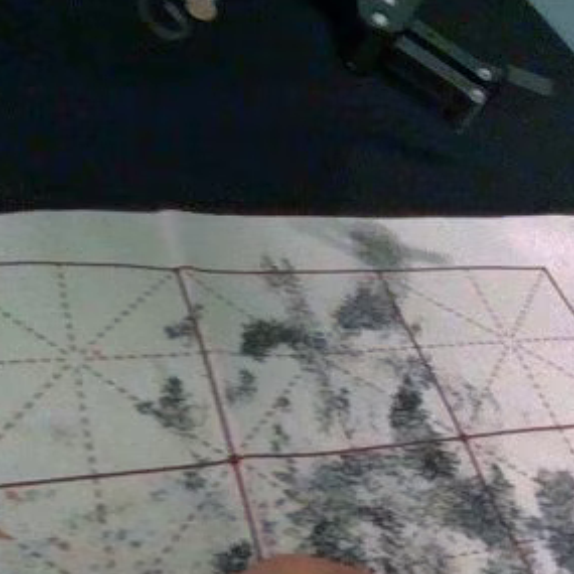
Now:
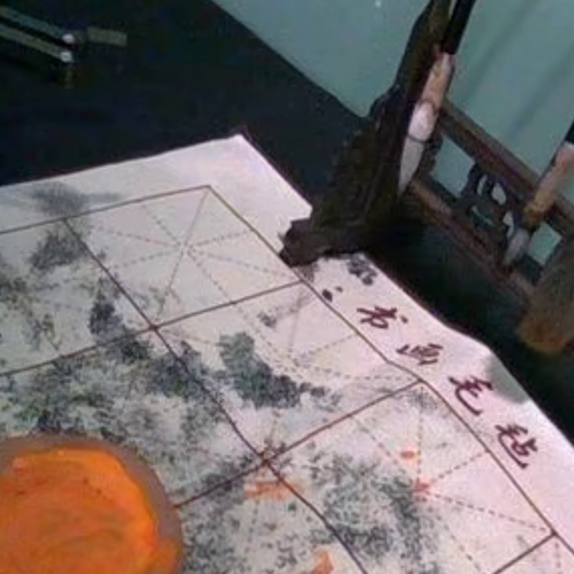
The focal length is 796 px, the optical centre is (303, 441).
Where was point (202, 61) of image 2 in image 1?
[554, 117]
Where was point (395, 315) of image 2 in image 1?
out of view
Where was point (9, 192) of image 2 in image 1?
[326, 224]
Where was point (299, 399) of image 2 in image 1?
out of view
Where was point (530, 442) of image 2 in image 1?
out of view
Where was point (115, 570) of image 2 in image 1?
out of view
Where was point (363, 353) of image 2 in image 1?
out of view
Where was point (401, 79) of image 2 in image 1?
out of view
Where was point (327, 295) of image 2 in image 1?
out of view
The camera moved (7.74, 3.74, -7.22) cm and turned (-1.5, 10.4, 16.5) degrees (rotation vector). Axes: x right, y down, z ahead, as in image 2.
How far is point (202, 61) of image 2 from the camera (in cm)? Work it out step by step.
Same point in image 1: (554, 117)
Lens distortion: small
Without the rotation = (554, 117) rotated by (1.5, -10.4, -16.5) degrees = (304, 66)
Shift in x = 304 − 202 = 102 px
Pixels from centre = 304 − 303 = 1 px
Depth = (focal length × move right − pixels from centre × move ahead) ÷ shift = (796 × 7.74 − 1 × (-7.22)) ÷ 102 = (6161.04 − (-7.22)) ÷ 102 = 6168.26 ÷ 102 = 60.5 cm
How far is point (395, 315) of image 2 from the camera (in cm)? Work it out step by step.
Same point in image 1: out of view, so can't triangulate
Estimated depth ≈ 44.7 cm
